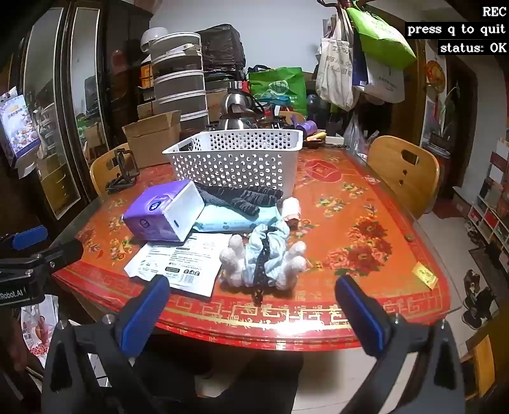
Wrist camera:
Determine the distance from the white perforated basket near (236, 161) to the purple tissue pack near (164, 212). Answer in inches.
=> 6.7 inches
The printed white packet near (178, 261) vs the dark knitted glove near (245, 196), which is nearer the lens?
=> the printed white packet
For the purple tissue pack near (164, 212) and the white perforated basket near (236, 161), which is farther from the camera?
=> the white perforated basket
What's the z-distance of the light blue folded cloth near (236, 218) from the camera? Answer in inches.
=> 12.6 inches
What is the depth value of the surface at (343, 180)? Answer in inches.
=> 19.5 inches
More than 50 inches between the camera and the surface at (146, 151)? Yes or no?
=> no
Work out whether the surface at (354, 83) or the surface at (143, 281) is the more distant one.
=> the surface at (354, 83)
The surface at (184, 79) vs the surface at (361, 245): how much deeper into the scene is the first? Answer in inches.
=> 13.4 inches
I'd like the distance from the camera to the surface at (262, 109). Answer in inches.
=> 24.2 inches
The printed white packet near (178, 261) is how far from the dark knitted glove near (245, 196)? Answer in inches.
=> 6.4 inches
